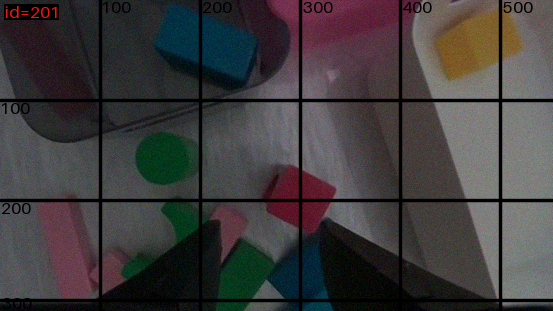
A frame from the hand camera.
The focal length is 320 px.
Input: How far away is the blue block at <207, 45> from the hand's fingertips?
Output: 5.6 inches
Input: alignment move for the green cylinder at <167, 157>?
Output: 2.0 inches to the left; 0.2 inches up
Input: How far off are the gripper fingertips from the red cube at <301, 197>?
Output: 2.9 inches
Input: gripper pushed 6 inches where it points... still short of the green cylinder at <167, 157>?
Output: Nope
